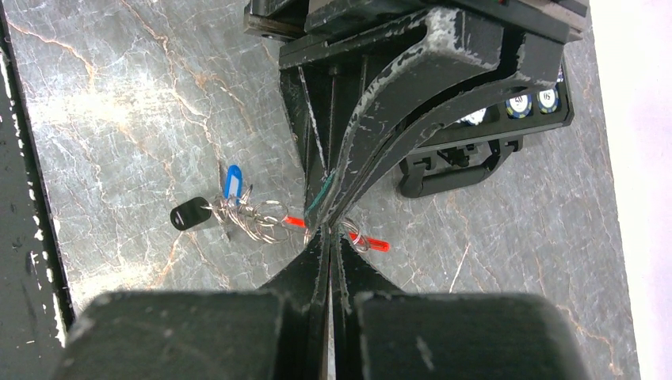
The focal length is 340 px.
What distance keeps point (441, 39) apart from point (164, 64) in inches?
11.93

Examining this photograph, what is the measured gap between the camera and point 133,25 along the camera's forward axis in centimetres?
29.9

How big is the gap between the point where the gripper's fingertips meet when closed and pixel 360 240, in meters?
0.222

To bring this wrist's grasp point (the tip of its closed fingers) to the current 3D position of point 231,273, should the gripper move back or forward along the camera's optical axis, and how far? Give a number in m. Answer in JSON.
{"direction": "forward", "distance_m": 0.176}

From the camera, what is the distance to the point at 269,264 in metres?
0.339

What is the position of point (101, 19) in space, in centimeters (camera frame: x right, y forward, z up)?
(-20.0, 29.1, 14.8)

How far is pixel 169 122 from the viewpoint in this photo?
0.309 meters

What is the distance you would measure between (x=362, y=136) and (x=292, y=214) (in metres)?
0.239

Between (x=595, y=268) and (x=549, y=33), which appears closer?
(x=549, y=33)

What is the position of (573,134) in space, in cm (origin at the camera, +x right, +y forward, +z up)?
(34.6, 49.1, 8.3)

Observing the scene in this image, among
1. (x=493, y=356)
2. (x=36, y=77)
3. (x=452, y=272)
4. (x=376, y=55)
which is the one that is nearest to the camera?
(x=493, y=356)

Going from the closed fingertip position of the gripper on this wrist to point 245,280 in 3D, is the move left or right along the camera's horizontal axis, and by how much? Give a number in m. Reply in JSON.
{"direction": "left", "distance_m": 0.084}

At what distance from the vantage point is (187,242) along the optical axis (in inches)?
12.32

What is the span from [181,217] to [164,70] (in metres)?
0.134

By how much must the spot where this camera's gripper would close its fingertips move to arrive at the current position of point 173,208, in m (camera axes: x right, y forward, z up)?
(-0.144, 0.160, 0.001)

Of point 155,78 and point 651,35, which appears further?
point 651,35

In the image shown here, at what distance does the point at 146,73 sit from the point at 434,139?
0.274 m

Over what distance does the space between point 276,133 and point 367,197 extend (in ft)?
0.389

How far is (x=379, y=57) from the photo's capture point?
106 millimetres

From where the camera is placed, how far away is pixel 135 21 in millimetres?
300

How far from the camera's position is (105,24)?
292 millimetres

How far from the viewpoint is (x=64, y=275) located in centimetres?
28.3

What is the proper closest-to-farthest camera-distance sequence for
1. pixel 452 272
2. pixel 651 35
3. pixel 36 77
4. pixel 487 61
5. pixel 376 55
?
pixel 487 61 < pixel 376 55 < pixel 36 77 < pixel 452 272 < pixel 651 35

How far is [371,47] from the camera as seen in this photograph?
9.9 centimetres

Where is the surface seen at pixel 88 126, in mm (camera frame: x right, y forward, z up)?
(-208, 287, 55)

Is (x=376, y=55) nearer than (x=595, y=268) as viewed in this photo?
Yes

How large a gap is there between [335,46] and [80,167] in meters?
0.276
